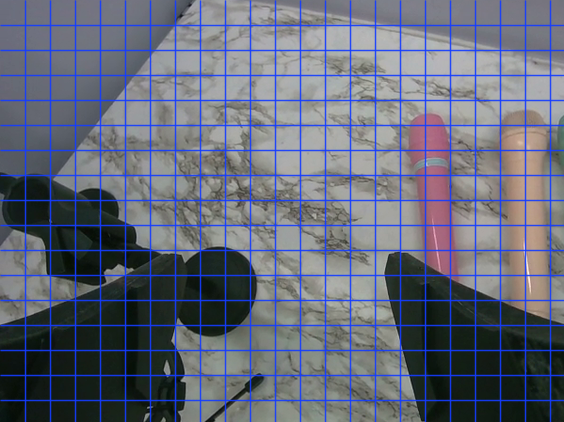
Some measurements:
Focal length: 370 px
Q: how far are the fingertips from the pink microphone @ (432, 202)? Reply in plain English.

The straight-line distance between the gripper tips and the pink microphone @ (432, 202) is 28.6cm.

